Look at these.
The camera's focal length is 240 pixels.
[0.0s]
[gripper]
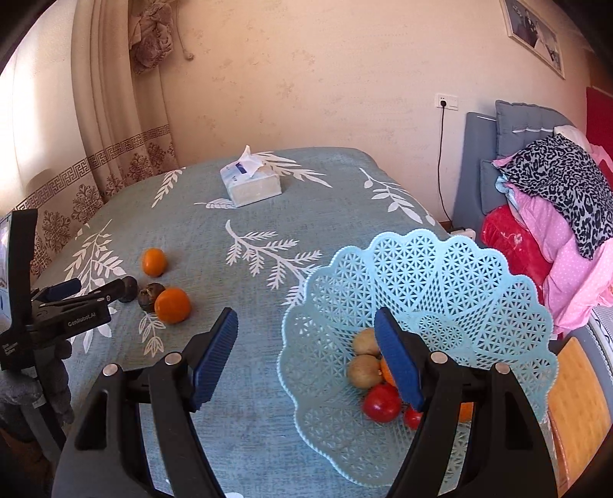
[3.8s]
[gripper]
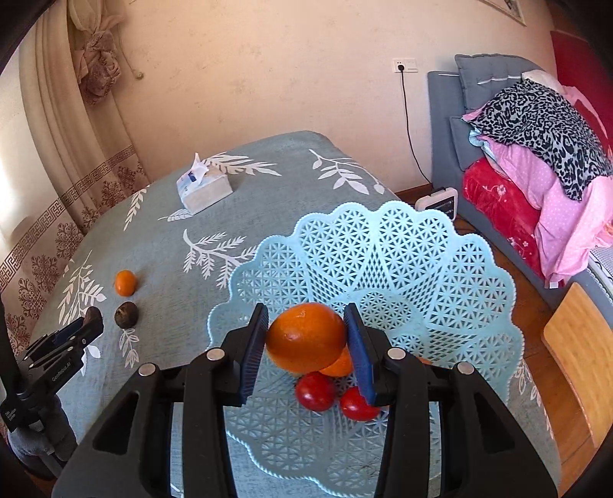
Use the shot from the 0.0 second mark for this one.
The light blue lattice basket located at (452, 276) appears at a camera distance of 8 inches.
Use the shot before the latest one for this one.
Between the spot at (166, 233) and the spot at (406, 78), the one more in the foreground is the spot at (166, 233).
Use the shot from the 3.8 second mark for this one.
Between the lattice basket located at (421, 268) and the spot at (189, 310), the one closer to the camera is the lattice basket located at (421, 268).
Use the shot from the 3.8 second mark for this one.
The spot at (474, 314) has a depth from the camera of 5 inches.
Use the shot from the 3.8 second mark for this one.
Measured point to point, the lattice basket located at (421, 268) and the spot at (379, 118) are 50 inches apart.
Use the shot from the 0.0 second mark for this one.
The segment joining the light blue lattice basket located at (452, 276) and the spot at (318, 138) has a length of 43 inches.
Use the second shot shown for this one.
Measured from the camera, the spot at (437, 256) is 7 inches away.
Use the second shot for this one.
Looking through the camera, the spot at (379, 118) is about 45 inches away.
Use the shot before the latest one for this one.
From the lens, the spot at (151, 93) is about 31 inches away.
